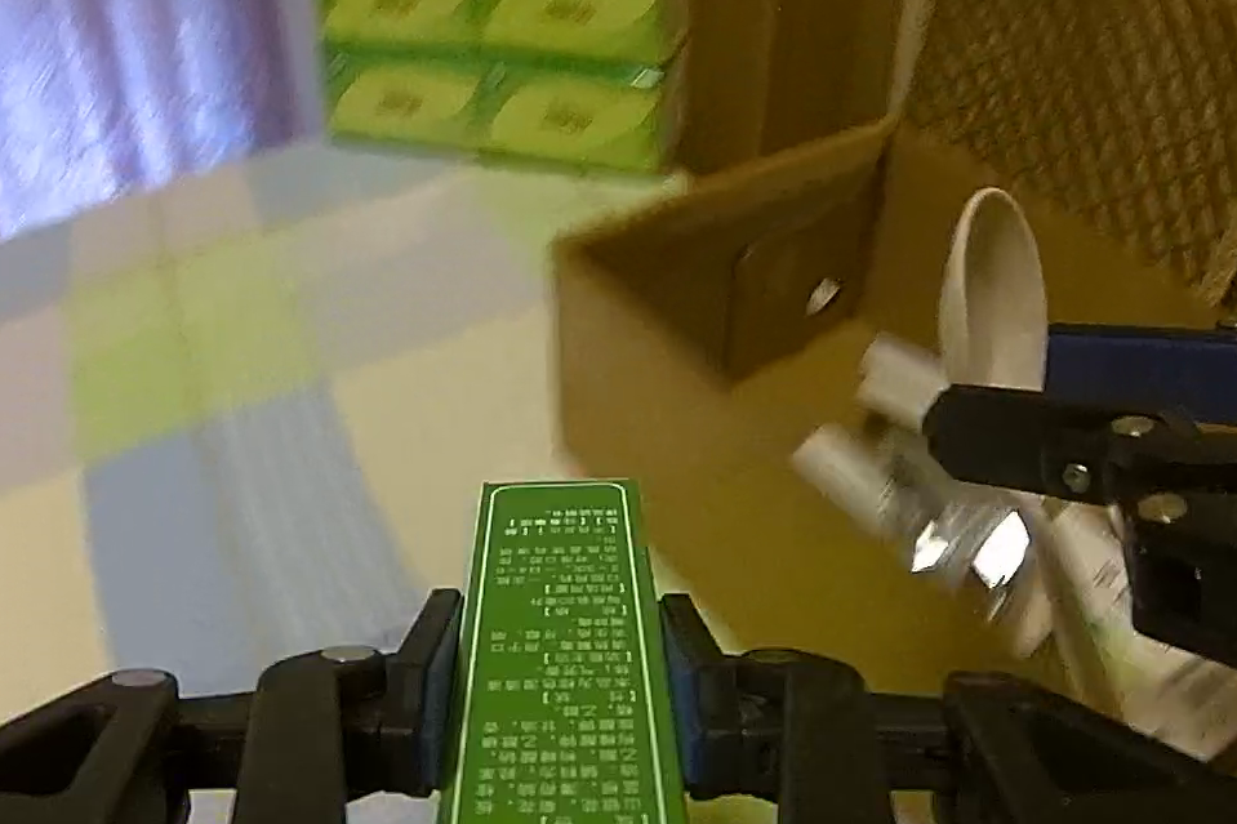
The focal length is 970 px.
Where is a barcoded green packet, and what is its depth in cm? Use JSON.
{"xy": [569, 758], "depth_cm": 10.9}
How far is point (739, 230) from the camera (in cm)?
44.2
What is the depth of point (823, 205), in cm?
46.8
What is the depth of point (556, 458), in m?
0.472
